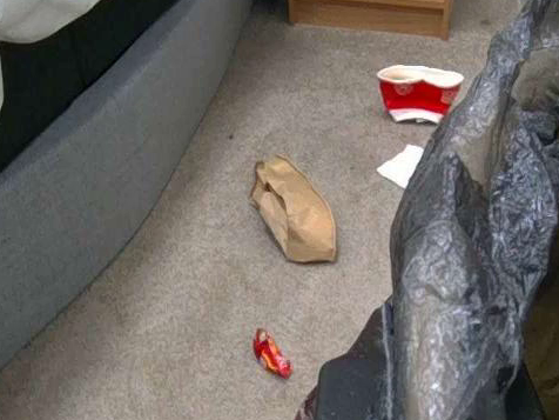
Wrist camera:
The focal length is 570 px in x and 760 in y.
Which one is deeper in the image, the surface at 492,15 or the surface at 145,59? Answer: Of the surface at 145,59 and the surface at 492,15, the more distant from the viewpoint is the surface at 492,15.
Tell which is farther away: the surface at 154,71 or the surface at 308,27. Answer: In terms of distance to the camera, between the surface at 154,71 and the surface at 308,27 the larger belongs to the surface at 308,27.
The surface at 35,413 or the surface at 197,102: which one is nearer the camera? Answer: Weighing the surface at 35,413 against the surface at 197,102 for camera distance, the nearer is the surface at 35,413.
How far is the surface at 383,46 from where the picture was taken? Answer: The camera is separated from the surface at 383,46 by 134.6 centimetres.
How far is the surface at 145,59 away from the surface at 35,413? Answer: The direct distance between the surface at 145,59 and the surface at 35,413 works out to 40.9 centimetres.
I want to know how far the surface at 197,102 is from the surface at 492,15. Answer: A string stretched from the surface at 197,102 to the surface at 492,15 would measure 79.8 centimetres.
